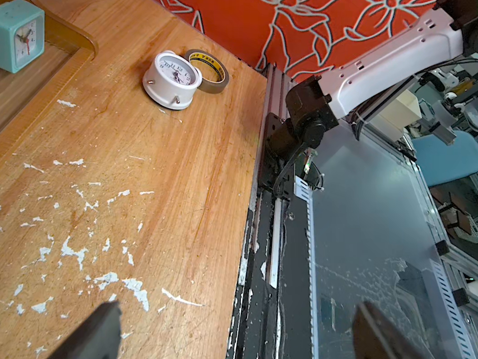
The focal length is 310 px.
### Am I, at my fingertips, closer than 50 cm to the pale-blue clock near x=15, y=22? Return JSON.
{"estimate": true}

